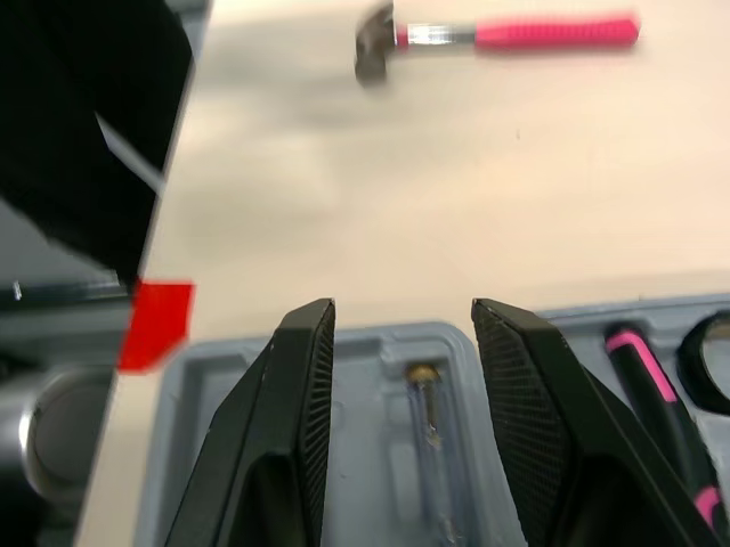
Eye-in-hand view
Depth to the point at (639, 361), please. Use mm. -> 157 mm
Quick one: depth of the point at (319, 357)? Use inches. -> 3.0 in
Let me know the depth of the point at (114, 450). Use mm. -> 177 mm
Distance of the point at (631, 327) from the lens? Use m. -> 0.167 m
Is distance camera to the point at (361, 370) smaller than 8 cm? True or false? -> false
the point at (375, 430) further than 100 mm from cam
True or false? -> true
